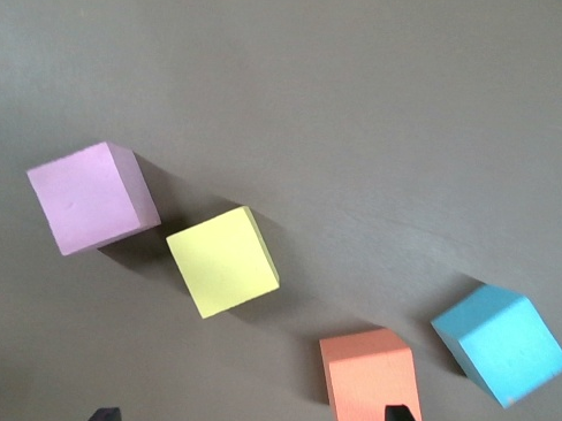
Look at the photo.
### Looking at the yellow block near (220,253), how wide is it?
It measures about 2.4 in.

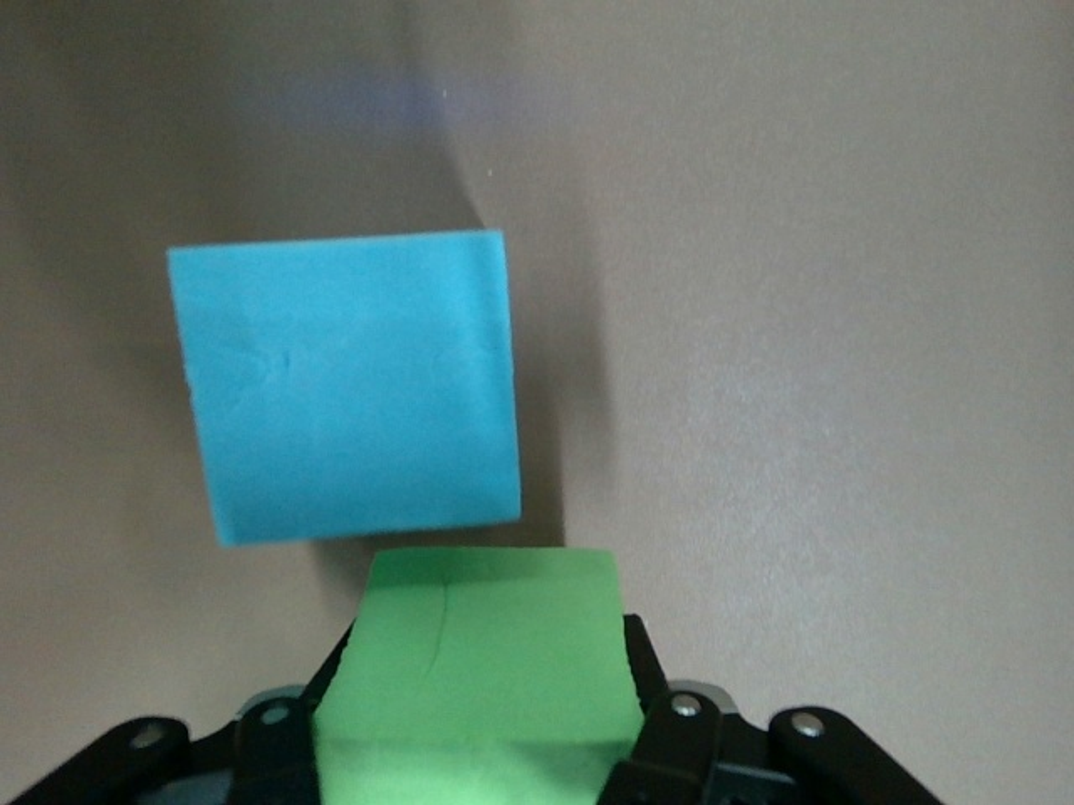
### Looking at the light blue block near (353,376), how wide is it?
It measures about 2.4 in.

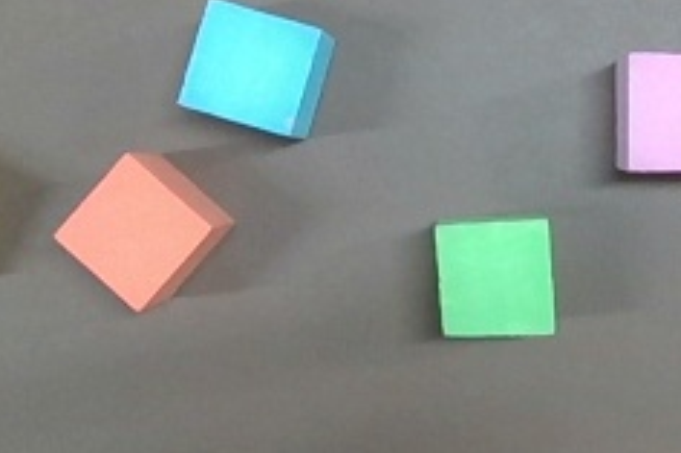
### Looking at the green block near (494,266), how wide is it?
It measures about 2.3 in.

